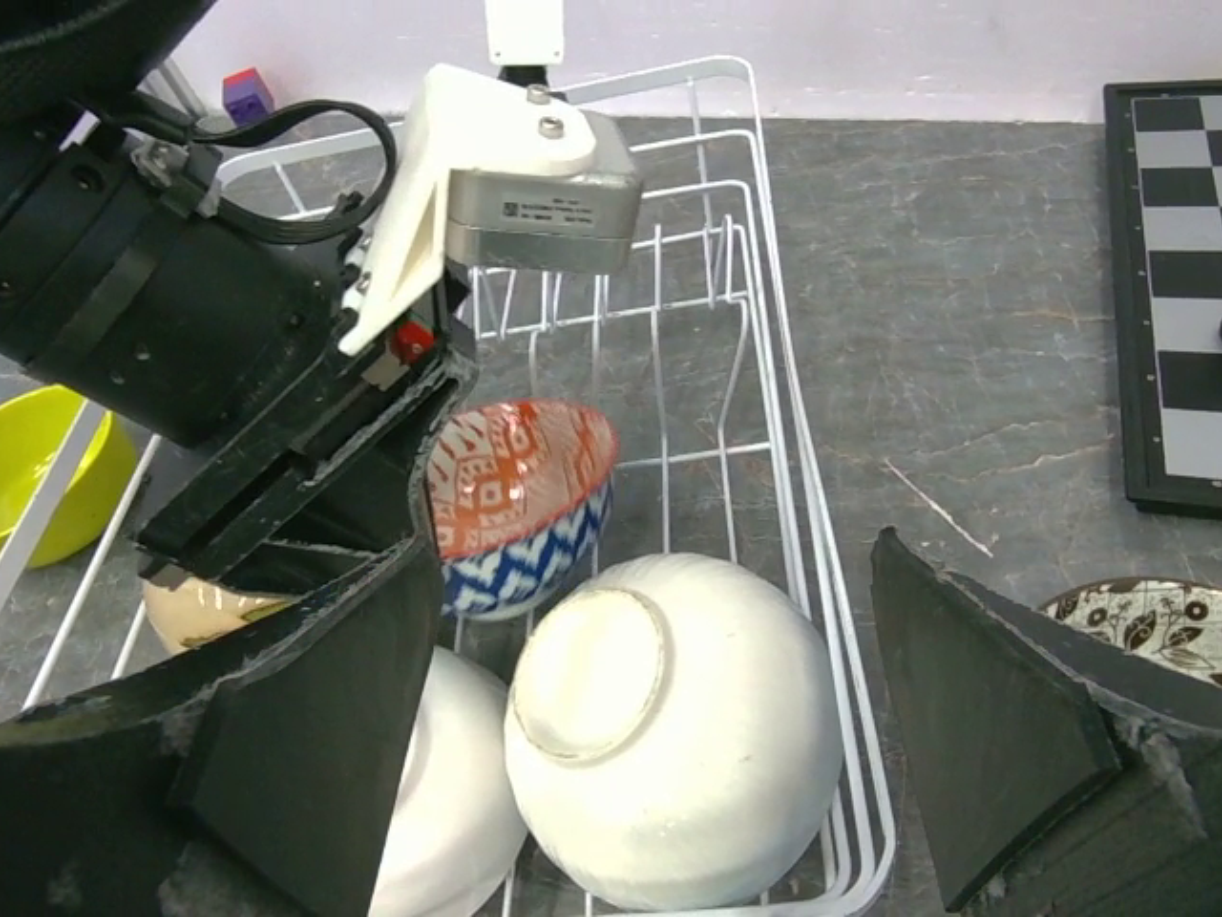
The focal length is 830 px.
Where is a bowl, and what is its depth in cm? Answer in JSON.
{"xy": [674, 721], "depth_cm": 23.2}
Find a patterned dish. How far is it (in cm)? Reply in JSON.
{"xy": [1186, 625], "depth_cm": 27.6}
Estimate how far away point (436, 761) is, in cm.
27.0
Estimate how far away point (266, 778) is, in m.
0.08
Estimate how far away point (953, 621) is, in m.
0.11
